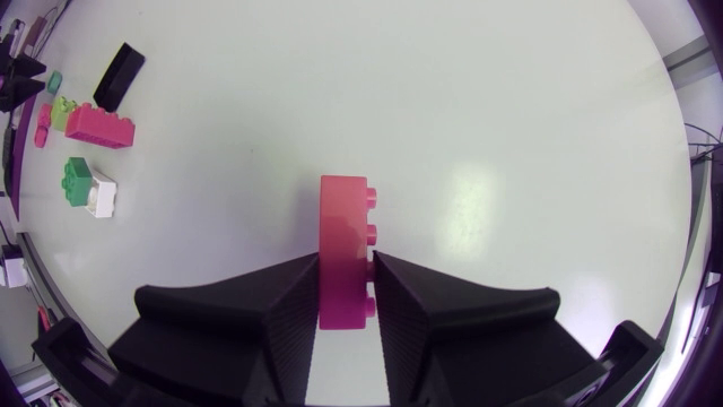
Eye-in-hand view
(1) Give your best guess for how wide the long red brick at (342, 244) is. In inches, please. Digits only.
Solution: 0.9
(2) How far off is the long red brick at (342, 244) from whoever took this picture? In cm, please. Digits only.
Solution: 11.9
